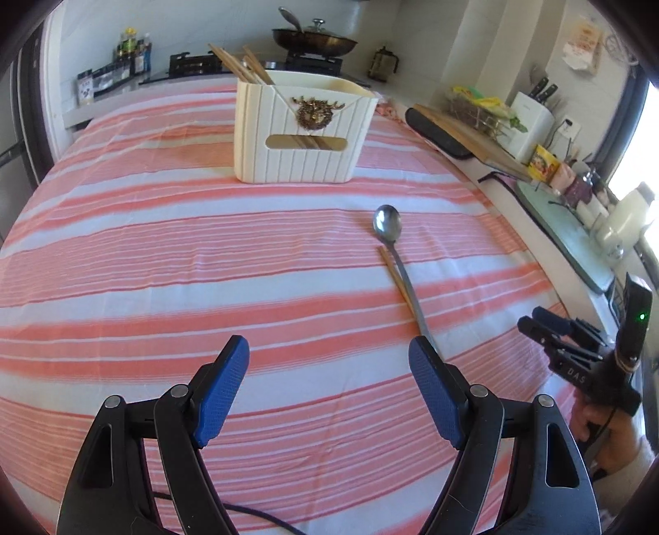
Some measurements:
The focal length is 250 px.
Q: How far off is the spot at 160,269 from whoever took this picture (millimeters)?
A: 186 millimeters
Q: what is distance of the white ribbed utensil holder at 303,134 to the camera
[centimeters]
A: 24.9 centimeters
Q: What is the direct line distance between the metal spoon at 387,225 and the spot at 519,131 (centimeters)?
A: 80.6 centimeters
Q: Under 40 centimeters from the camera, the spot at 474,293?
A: yes
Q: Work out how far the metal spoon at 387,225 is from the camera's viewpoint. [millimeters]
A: 265 millimeters
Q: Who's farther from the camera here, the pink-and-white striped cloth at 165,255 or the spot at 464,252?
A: the spot at 464,252
